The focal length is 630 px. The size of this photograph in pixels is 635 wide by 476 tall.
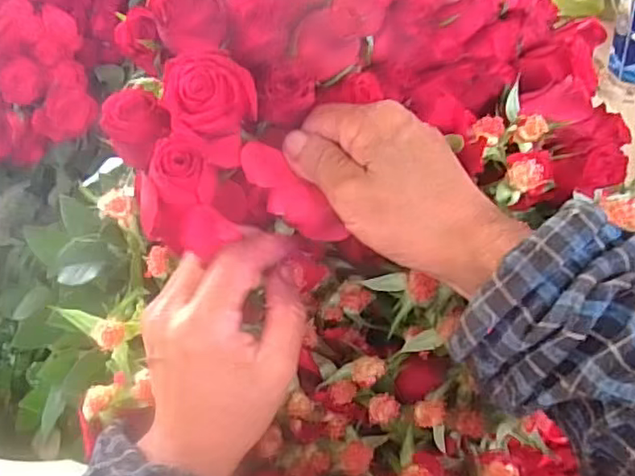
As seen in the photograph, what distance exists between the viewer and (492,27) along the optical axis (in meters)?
0.40

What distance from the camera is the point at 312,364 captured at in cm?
36.1

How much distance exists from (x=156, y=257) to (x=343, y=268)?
0.11 meters

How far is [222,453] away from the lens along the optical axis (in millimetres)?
294

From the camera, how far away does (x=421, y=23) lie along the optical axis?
0.35 metres

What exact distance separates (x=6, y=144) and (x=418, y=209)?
0.58 m

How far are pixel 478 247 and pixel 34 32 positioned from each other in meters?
0.62

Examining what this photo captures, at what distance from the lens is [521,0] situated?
418 mm

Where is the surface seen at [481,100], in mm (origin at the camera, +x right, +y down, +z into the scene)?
(98, -82, 382)

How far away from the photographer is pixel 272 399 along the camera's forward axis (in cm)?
29.6

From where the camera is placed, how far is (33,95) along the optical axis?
682 millimetres

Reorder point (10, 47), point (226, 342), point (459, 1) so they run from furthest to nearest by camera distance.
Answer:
1. point (10, 47)
2. point (459, 1)
3. point (226, 342)

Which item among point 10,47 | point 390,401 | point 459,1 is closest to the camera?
point 390,401

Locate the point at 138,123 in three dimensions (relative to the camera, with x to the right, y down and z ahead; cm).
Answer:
(-9.3, -5.9, 32.2)

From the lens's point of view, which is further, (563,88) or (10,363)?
(10,363)

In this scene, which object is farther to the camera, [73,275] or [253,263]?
[73,275]

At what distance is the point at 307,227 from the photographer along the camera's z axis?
32.6 centimetres

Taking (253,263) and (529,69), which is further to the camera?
(529,69)

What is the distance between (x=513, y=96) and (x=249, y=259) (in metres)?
0.18

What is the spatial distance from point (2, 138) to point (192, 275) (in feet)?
1.66

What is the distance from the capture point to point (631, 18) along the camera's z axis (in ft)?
5.37

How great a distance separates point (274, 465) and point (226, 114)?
21.0cm

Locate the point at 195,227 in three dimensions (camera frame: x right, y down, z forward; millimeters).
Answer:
(-57, -5, 292)
